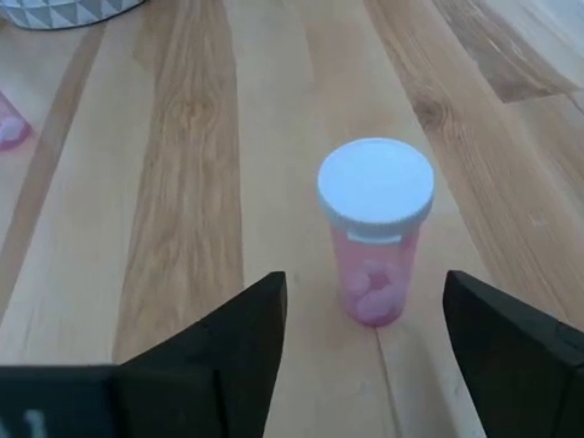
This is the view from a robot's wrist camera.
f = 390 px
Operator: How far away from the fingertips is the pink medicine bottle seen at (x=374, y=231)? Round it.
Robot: About 3 centimeters.
